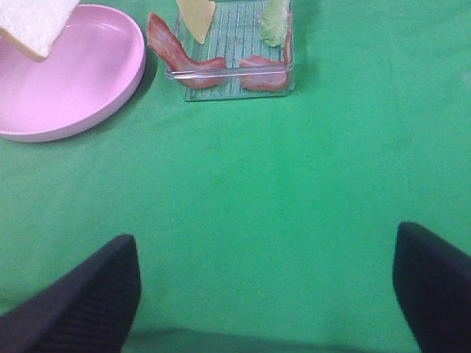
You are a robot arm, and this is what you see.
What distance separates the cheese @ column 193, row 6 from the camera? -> roughly 48.9 centimeters
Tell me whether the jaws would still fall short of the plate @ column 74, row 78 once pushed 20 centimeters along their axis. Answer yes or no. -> yes
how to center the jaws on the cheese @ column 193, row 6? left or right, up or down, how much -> 7.0 centimeters left and 6.1 centimeters up
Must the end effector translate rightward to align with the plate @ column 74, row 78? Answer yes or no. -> no
